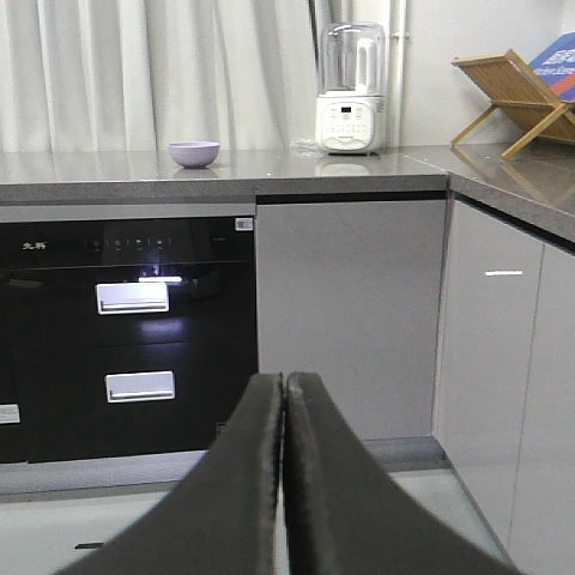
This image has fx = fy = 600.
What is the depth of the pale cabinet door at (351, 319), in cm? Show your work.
Real size ≈ 45.4 cm
Edge pixels: (258, 318), (438, 320)
Size in pixels = sqrt((438 - 258)^2 + (320 - 318)^2) = 180 px
Distance = focal length * real size / size in pixels = 600 * 45.4 / 180 = 151.3 cm
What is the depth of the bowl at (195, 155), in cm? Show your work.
Real size ≈ 11.4 cm
Edge pixels: (170, 155), (217, 155)
Size in pixels = 217 - 170 = 47 px
Distance = focal length * real size / size in pixels = 600 * 11.4 / 47 = 145.5 cm
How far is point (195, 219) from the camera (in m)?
1.376
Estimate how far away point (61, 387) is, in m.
1.471
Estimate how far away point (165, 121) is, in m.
1.923
